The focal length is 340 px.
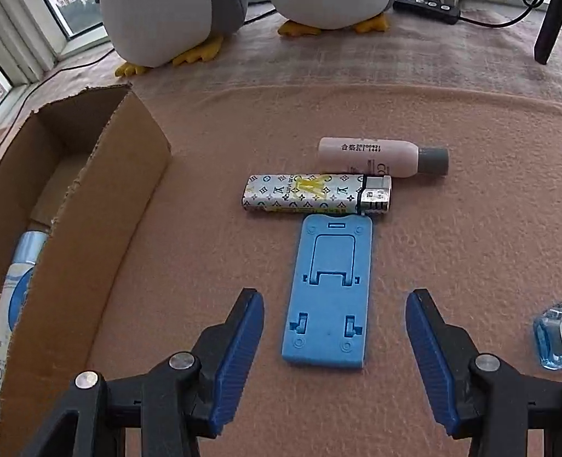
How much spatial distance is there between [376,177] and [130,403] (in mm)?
152

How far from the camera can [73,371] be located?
0.164 meters

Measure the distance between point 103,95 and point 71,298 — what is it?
0.141m

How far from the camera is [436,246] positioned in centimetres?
15.4

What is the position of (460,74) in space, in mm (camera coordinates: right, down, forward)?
(130, -115, 207)

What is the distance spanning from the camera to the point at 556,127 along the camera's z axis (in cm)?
16.2

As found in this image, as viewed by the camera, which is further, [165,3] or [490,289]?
[165,3]

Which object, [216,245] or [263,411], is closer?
[263,411]

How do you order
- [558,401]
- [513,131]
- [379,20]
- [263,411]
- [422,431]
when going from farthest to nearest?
1. [379,20]
2. [513,131]
3. [263,411]
4. [422,431]
5. [558,401]

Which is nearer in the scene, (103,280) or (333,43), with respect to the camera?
(103,280)

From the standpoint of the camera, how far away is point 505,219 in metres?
0.148

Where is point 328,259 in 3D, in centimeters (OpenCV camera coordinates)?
(2.3, 1.5, 16.3)

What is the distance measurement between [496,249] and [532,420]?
0.347 feet

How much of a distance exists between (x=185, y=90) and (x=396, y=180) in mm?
216

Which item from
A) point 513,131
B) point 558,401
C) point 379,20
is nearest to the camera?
point 558,401

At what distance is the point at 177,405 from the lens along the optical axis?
0.067 metres

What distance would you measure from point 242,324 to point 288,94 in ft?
0.620

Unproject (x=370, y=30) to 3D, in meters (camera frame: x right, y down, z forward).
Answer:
(0.076, -0.180, 0.262)

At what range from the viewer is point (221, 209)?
0.666 ft

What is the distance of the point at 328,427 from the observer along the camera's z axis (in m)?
0.130

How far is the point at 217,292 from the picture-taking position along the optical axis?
0.178 meters

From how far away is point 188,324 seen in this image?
0.569ft
